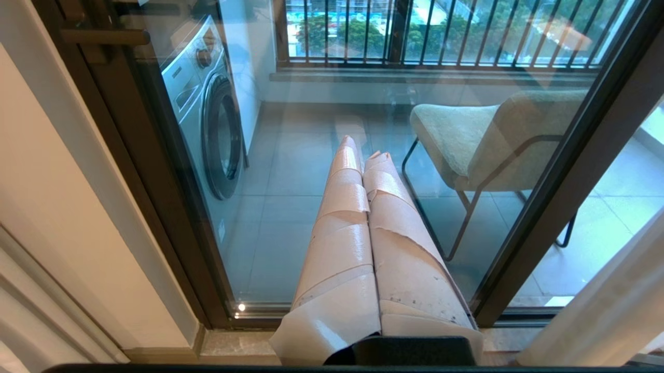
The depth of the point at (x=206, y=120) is 646 millimetres.
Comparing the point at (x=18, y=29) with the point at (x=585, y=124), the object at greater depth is the point at (x=585, y=124).
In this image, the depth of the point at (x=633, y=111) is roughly 599 millimetres.
